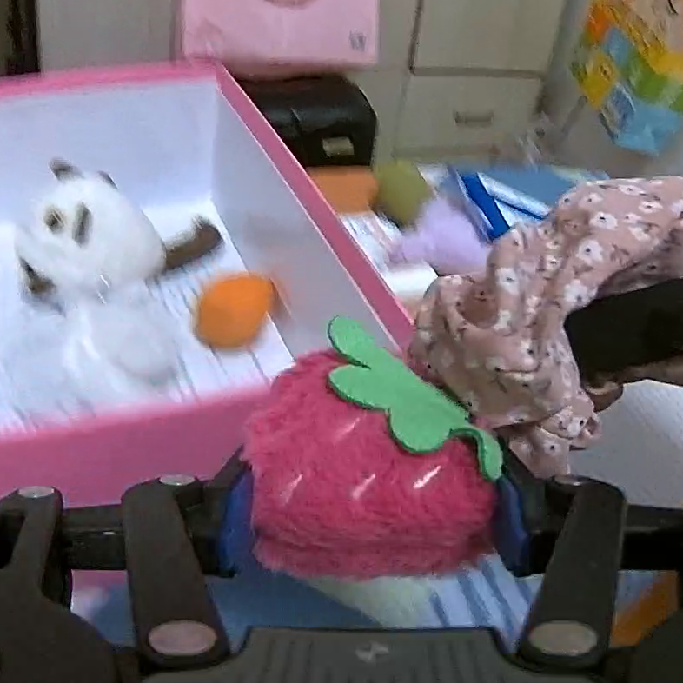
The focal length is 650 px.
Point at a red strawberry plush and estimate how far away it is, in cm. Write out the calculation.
Position in the image: (372, 474)
Edges: (243, 449), (499, 449)
Apparent size = 499 - 243 = 256 px
Real size ≈ 5.3 cm
Distance = focal length × real size / apparent size = 650 × 5.3 / 256 = 13.5 cm
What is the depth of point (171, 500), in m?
0.099
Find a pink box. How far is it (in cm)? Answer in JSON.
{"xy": [179, 137], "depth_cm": 42.4}
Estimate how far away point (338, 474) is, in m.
0.125
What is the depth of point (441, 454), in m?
0.129
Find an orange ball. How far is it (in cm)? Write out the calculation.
Position in the image: (232, 309)
Edges: (220, 349), (245, 273)
Apparent size = √((245 - 220)² + (349 - 273)²) = 80 px
Real size ≈ 4.4 cm
Distance = focal length × real size / apparent size = 650 × 4.4 / 80 = 35.8 cm
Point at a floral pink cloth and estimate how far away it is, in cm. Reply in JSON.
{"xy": [488, 337], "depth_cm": 13.3}
